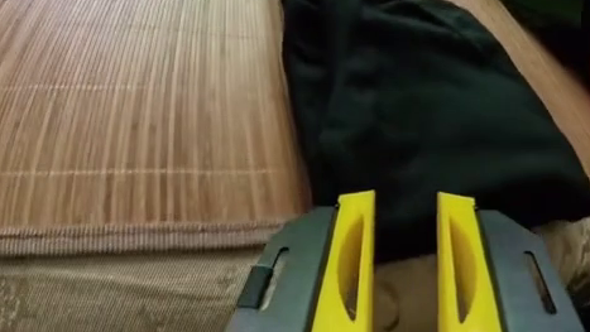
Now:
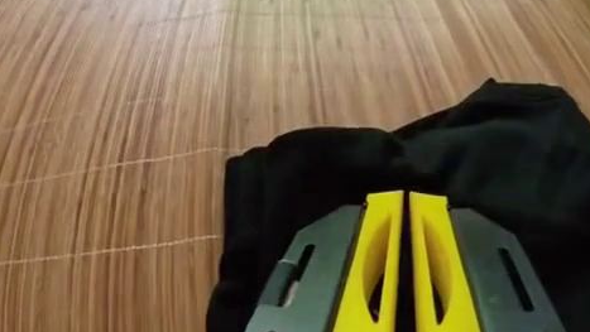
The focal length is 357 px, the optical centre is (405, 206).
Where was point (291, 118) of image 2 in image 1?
out of view
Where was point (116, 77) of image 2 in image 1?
out of view
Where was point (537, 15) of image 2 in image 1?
out of view
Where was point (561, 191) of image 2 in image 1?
[464, 32]
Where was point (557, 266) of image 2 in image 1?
[463, 58]
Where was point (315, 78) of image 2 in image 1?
out of view
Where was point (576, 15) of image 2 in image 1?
out of view
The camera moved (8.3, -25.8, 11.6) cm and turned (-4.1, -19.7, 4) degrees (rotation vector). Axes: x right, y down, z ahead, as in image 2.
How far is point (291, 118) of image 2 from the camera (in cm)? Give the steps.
Match in image 1: out of view, so can't triangulate
Estimated depth ≈ 29.7 cm
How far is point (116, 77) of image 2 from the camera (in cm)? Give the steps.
Match in image 1: out of view, so can't triangulate
Estimated depth ≈ 27.3 cm
